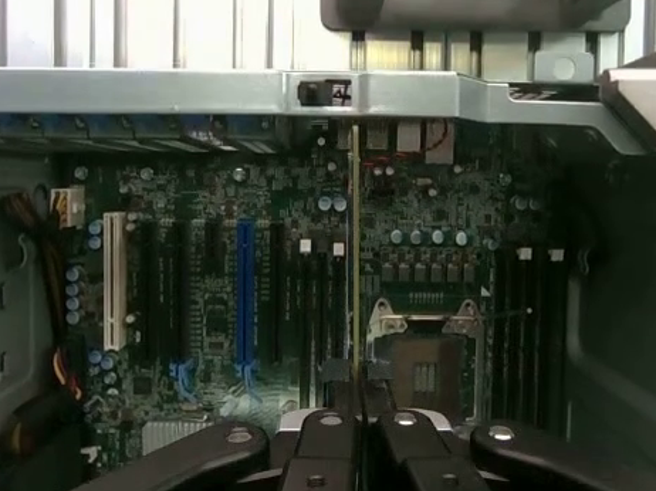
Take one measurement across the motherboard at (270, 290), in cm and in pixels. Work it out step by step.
True span ≈ 31.0 cm
Endpoints: (68, 314), (556, 257)
Apparent span = √((556 − 68)² + (314 − 257)²) = 491 px
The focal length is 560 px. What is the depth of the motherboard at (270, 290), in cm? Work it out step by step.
Distance from the camera = focal length × true span ÷ apparent span = 560 × 31.0 ÷ 491 = 35.4 cm
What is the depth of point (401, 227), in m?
0.36
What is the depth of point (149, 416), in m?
0.36
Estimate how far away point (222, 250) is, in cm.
35.7
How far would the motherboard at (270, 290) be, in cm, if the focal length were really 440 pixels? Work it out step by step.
Distance from the camera = focal length × true span ÷ apparent span = 440 × 31.0 ÷ 491 = 27.8 cm
